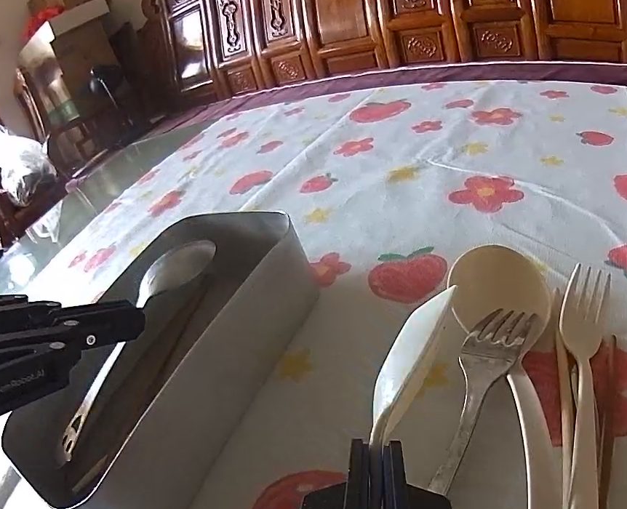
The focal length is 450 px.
From the viewpoint of this shot, is the spot at pixel (x=140, y=382) under 10 centimeters away? no
How far is the spot at pixel (x=248, y=488) from where the picture was taken in cm? Roughly is fine. Answer in a sentence. It's about 19 centimeters away.
Is distance camera to the spot at pixel (x=379, y=427) smaller than 5.3 centimeters? no
Straight-line distance, the spot at pixel (x=119, y=171) to the spot at pixel (x=248, y=488) in cm? Roughly is fine. Answer in a sentence. I get 82 centimeters.
